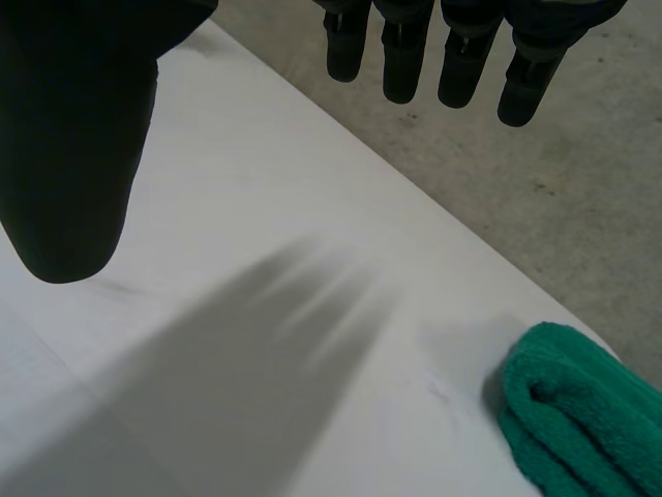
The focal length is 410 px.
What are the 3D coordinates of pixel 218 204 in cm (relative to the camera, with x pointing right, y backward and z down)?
(-7.8, -29.1, -2.9)

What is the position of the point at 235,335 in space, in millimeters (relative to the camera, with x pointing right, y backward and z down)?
(-49, -215, 48)

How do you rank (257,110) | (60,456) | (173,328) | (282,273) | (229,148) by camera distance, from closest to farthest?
(60,456) → (173,328) → (282,273) → (229,148) → (257,110)

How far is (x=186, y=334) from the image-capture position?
200 millimetres

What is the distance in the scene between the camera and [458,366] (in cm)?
30.7

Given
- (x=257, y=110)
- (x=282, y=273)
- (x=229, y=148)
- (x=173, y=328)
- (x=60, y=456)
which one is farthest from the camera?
(x=257, y=110)

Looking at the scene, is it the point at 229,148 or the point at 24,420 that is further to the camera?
the point at 229,148

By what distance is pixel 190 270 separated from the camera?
0.757 feet

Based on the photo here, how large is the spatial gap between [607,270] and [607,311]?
0.202 feet

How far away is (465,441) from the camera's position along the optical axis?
0.251 metres

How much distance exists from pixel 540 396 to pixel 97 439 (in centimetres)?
24.3

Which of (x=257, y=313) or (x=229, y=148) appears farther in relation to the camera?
(x=229, y=148)

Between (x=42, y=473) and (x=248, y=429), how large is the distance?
77 millimetres

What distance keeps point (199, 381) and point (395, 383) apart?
126 mm

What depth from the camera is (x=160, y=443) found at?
159 millimetres

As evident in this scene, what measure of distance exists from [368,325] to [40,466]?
0.196 m

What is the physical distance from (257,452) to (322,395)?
5.1 centimetres

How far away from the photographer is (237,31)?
682mm

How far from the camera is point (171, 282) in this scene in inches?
8.57

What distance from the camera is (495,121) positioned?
562 millimetres

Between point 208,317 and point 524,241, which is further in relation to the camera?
point 524,241

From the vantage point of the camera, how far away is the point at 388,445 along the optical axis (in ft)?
0.717

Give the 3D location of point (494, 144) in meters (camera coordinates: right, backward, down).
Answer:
(0.236, -0.571, -0.141)
